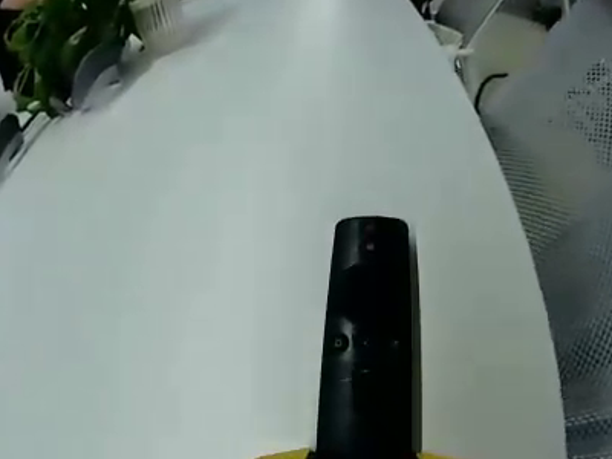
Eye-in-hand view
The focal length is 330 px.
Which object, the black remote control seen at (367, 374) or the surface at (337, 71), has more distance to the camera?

surface at (337, 71)

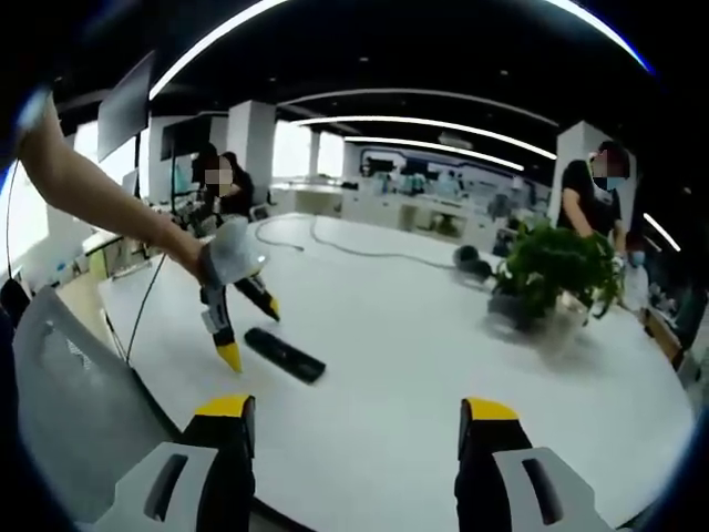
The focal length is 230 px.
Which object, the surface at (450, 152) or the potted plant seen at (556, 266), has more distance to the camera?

surface at (450, 152)

